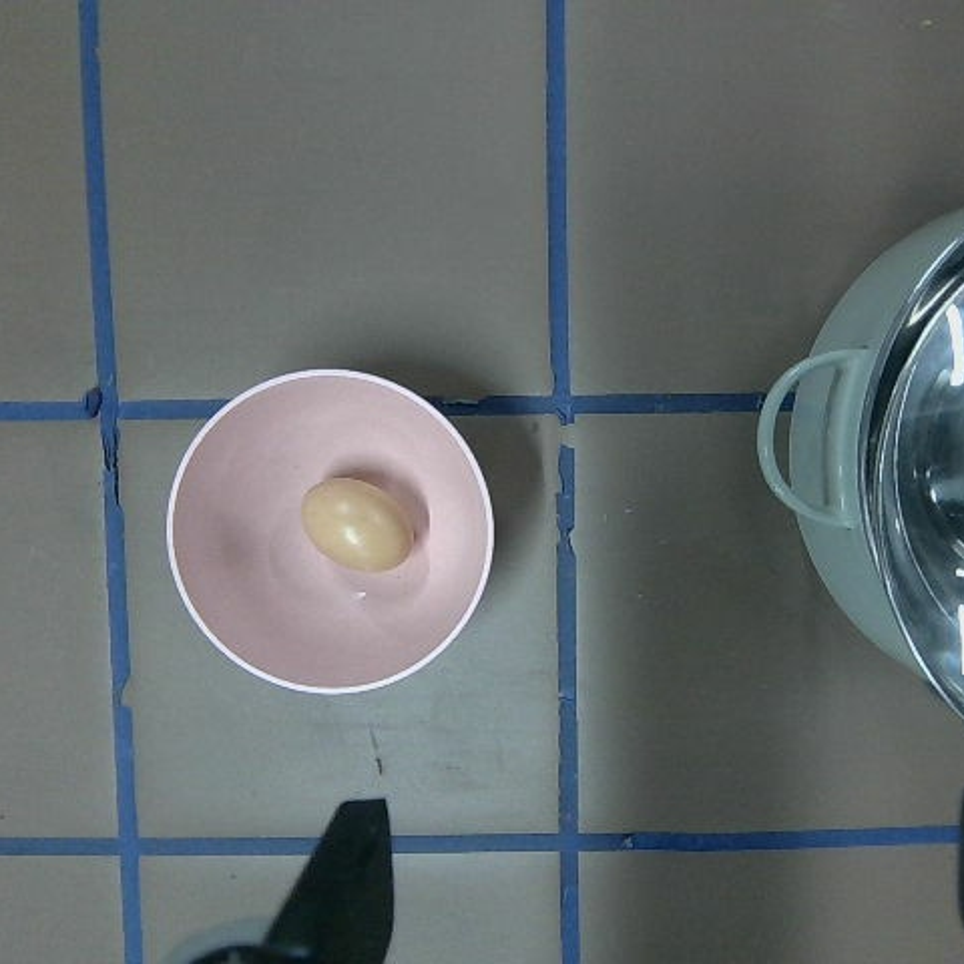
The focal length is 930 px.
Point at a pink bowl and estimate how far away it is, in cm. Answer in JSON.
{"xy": [312, 623], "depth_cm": 46.8}
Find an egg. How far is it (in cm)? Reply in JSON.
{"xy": [356, 523], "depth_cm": 45.5}
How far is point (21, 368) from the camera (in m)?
0.49
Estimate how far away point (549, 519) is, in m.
0.49
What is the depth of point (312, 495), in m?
0.46
